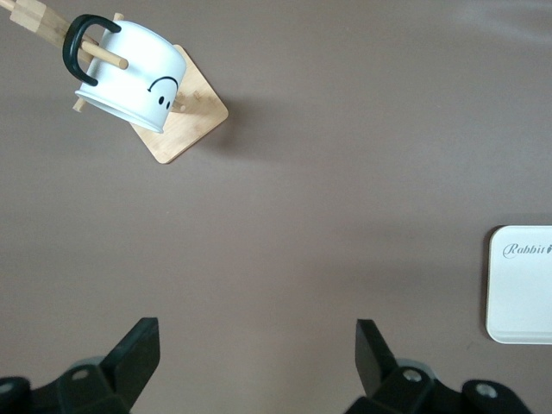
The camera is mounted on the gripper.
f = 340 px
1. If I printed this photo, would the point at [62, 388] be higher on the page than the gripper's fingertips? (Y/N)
N
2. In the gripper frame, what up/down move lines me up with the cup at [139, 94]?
up: 164 millimeters
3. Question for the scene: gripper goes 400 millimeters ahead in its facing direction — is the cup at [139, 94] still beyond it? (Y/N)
N
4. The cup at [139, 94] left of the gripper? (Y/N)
Y
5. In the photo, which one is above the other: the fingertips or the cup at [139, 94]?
the cup at [139, 94]
